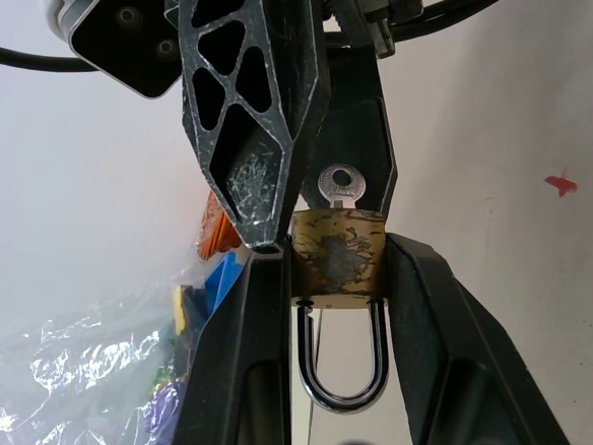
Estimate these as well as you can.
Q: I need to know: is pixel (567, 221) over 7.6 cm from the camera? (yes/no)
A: Yes.
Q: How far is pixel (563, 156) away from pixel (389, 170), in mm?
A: 104 mm.
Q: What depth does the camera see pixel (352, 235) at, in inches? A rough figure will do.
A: 3 in.
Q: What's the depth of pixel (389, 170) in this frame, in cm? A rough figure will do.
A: 11 cm.
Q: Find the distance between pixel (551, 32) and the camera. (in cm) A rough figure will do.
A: 19 cm.
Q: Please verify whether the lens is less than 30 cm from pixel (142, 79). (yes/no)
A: Yes.
